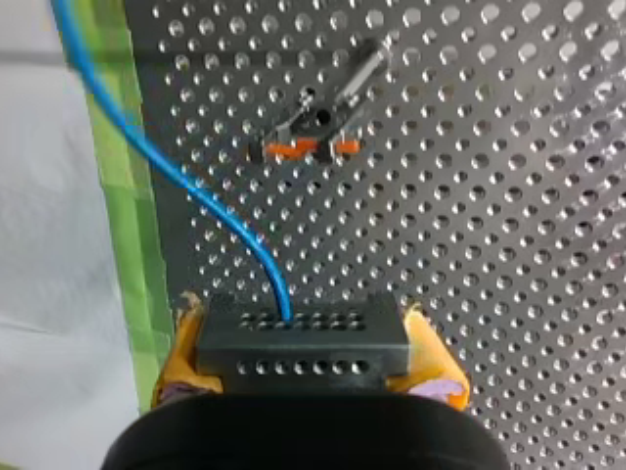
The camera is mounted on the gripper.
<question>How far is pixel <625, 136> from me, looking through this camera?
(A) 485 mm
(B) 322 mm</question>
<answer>(B) 322 mm</answer>
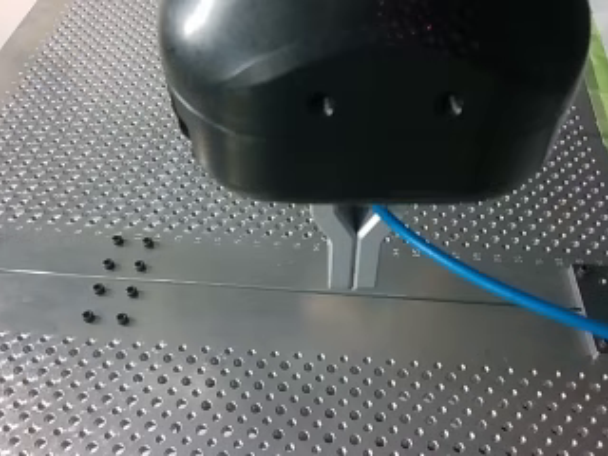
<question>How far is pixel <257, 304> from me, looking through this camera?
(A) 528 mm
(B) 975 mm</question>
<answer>(A) 528 mm</answer>
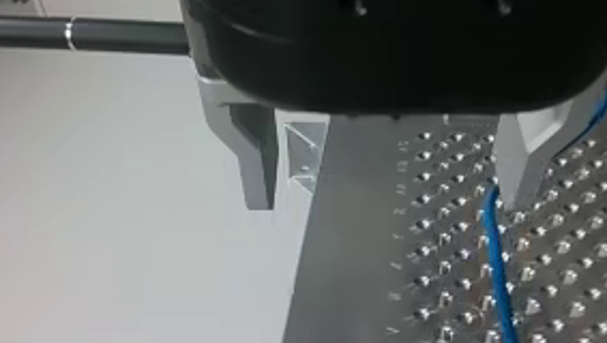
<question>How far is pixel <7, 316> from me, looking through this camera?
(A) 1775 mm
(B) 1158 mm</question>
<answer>(B) 1158 mm</answer>
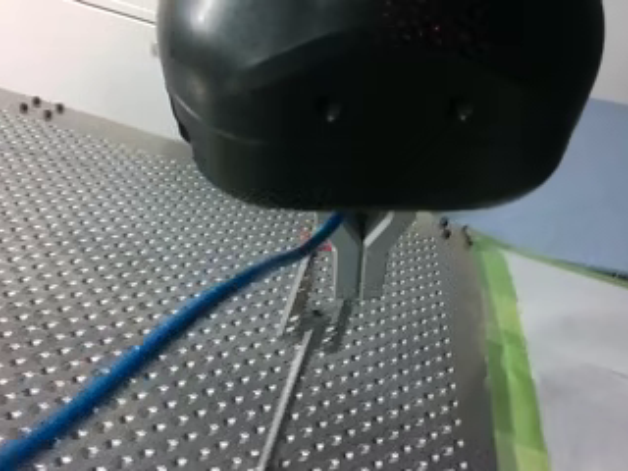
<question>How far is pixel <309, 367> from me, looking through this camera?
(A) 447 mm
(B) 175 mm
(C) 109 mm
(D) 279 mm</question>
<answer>(A) 447 mm</answer>
